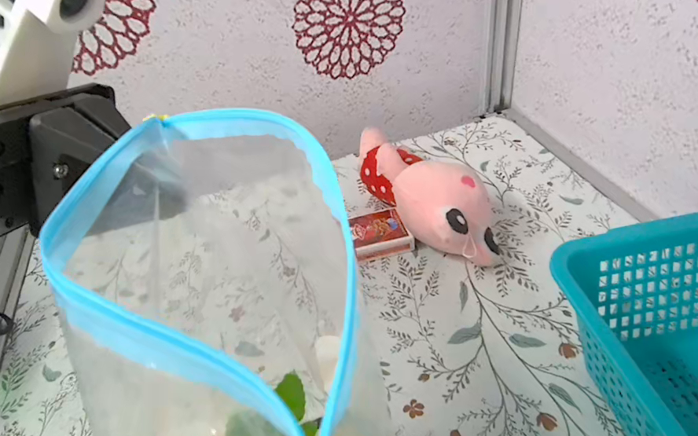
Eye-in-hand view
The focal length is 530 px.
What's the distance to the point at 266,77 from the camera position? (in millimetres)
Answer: 756mm, roughly.
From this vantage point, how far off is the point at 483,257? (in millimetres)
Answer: It's 558mm away.
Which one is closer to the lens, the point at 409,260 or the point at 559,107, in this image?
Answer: The point at 409,260 is closest.
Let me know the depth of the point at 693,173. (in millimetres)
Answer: Somewhere near 590mm.
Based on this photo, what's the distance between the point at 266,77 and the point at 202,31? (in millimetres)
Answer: 110mm
